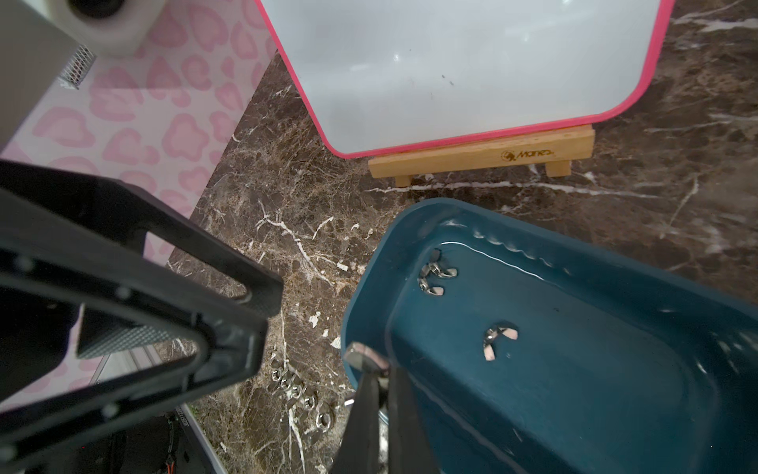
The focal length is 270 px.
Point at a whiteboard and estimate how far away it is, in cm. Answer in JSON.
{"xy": [411, 74], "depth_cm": 22.4}
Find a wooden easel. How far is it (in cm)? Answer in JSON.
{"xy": [554, 147], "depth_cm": 20.2}
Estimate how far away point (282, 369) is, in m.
0.330
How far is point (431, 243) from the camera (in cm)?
27.8
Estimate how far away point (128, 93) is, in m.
0.478
